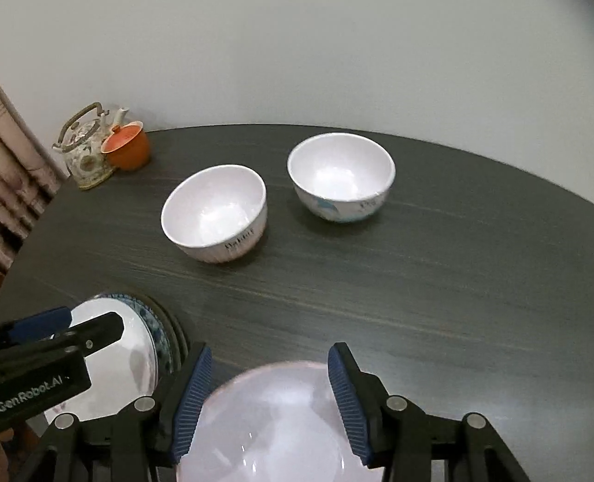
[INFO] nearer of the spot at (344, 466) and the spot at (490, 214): the spot at (344, 466)
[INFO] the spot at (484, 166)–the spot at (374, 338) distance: 329 mm
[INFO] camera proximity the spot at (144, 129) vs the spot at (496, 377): the spot at (496, 377)
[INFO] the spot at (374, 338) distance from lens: 240 mm
